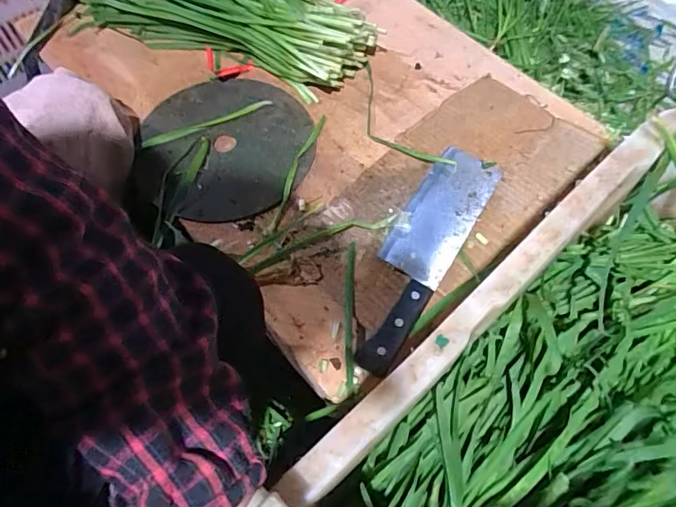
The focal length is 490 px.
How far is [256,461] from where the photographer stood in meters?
0.28

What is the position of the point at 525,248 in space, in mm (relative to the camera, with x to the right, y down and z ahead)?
(150, -4, 395)

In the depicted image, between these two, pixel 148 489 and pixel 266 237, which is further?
pixel 266 237

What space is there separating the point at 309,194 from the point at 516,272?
243 millimetres

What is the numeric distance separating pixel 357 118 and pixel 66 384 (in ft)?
1.47

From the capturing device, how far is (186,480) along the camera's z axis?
245 millimetres

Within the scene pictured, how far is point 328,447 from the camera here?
0.33 meters

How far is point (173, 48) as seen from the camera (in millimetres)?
637

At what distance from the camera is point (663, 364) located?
1.425ft

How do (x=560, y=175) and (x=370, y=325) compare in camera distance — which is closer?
(x=370, y=325)

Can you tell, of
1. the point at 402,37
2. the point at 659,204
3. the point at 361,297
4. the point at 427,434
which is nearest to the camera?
the point at 427,434

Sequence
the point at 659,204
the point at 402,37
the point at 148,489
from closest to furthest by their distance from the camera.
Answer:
1. the point at 148,489
2. the point at 659,204
3. the point at 402,37

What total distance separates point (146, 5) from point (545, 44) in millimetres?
629

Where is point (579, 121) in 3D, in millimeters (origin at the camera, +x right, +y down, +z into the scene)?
(284, -155, 579)

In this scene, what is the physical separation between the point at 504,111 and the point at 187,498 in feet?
1.72

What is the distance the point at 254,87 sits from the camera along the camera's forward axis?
0.61 metres

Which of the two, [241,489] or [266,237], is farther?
[266,237]

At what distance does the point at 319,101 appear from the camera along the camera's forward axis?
60.1 centimetres

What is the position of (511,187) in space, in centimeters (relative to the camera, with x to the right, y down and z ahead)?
(19.0, -7.2, 53.7)

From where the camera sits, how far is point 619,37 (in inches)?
37.19

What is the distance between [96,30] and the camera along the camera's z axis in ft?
2.16

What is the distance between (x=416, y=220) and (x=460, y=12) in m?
0.50

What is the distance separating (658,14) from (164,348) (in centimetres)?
113.7
